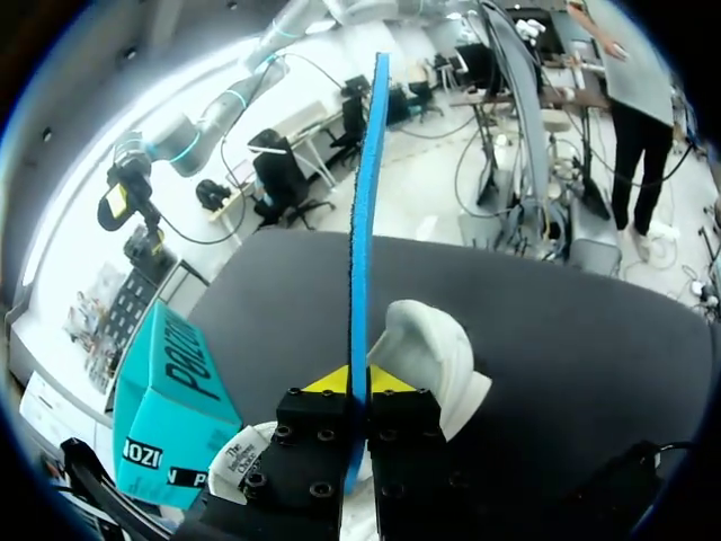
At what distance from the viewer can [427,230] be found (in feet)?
4.990

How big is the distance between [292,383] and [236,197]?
2.439 m

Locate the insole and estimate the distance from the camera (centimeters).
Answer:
[363, 225], 9.2 centimeters

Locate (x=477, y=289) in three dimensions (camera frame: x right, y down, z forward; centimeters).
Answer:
(13.4, 1.4, 25.5)

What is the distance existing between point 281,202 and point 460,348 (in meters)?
2.283

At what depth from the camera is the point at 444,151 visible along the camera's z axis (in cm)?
220.5

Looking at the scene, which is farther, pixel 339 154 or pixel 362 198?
pixel 339 154

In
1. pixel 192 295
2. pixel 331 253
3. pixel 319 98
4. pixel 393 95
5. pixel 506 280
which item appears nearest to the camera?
pixel 506 280

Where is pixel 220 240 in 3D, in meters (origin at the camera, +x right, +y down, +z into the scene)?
(-1.756, -0.457, 2.550)

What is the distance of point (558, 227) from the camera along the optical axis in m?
0.752

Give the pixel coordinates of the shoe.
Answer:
[434,352]

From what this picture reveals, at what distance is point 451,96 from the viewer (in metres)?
3.819

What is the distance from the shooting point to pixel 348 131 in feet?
8.886

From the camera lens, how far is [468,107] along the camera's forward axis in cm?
299.0

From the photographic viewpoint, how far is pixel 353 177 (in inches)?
109.02

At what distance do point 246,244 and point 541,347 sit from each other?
33.75 inches

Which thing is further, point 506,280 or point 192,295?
point 192,295

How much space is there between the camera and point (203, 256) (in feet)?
8.169

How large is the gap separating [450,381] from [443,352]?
19 mm
